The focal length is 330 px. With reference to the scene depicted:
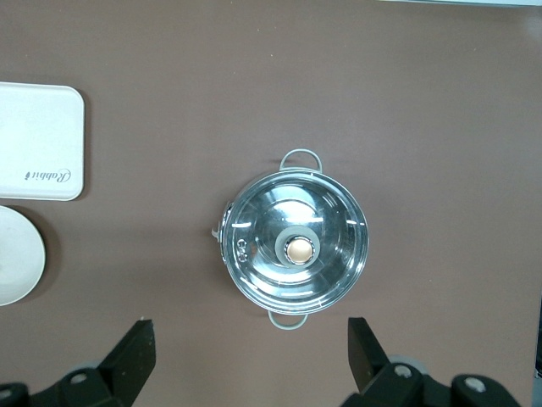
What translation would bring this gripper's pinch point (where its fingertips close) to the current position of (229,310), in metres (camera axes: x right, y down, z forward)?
(-0.079, 0.160, 0.515)

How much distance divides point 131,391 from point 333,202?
0.50 meters

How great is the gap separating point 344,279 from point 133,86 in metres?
0.54

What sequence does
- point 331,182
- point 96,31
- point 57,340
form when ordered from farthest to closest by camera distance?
point 57,340, point 96,31, point 331,182

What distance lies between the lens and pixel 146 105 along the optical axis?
0.64 meters

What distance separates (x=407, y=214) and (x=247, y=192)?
349 millimetres

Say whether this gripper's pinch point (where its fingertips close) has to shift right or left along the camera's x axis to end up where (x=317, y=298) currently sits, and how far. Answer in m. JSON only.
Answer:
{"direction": "right", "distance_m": 0.087}

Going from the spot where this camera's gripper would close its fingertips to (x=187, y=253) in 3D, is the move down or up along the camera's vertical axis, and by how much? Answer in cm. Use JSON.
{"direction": "down", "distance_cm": 3.8}

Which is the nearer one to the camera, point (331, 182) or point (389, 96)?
point (331, 182)

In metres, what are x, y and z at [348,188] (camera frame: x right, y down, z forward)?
(0.154, -0.033, 0.669)

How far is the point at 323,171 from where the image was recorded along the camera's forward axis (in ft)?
2.18

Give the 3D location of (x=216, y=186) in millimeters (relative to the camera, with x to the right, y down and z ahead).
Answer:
(-114, -37, 658)

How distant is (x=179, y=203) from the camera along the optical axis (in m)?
0.66

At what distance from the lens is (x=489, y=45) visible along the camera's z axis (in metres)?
0.66

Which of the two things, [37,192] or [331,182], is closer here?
[331,182]

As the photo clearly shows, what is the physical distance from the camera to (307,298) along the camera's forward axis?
57.7cm

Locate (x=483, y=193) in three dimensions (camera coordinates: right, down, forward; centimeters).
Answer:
(44.3, -2.3, 68.3)

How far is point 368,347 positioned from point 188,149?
0.59 meters

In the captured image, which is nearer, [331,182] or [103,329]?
[331,182]

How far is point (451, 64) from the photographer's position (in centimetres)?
65.8

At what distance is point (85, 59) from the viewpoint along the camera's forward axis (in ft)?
2.06

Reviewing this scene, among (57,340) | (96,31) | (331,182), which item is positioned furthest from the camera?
(57,340)

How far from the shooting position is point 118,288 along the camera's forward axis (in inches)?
26.19

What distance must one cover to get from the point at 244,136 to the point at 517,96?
1.859 feet

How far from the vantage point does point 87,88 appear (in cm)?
63.1

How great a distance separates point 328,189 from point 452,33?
426 millimetres

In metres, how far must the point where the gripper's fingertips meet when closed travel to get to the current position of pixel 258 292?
0.41
